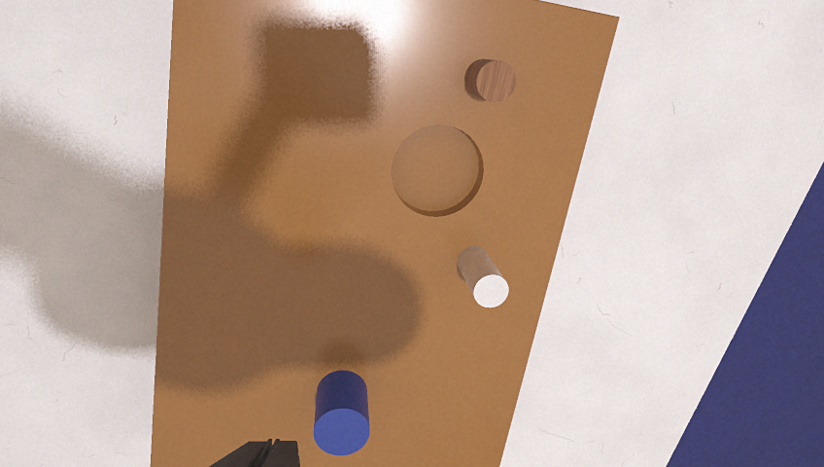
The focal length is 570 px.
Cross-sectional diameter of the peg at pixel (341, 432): 2.0 centimeters
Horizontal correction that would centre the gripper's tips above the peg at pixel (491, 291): 7.0 centimeters
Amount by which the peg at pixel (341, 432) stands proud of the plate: 2.5 centimeters
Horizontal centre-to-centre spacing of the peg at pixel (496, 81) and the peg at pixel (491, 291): 6.7 centimeters
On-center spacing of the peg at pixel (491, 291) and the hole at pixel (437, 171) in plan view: 3.7 centimeters
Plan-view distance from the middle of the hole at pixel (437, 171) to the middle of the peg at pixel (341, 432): 9.6 centimeters
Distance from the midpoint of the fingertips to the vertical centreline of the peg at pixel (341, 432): 3.6 centimeters
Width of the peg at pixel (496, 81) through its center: 1.3 centimeters
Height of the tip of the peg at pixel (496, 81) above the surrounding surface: 1.9 centimeters
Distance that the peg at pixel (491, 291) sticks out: 2.8 centimeters
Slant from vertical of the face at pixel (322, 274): 90°
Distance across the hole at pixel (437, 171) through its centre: 3.3 centimeters
